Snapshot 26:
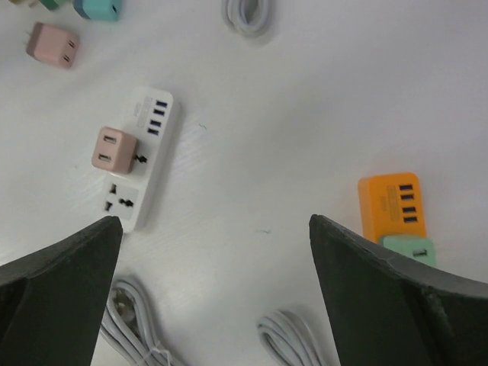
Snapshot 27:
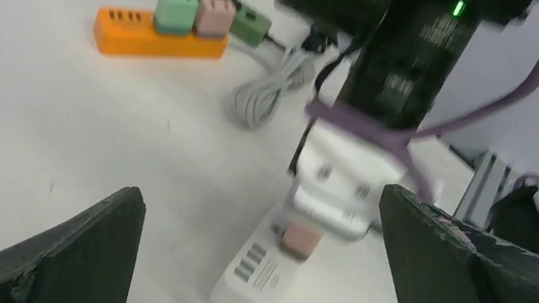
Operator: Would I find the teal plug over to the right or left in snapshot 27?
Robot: Left.
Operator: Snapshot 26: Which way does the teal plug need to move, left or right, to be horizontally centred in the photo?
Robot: Left.
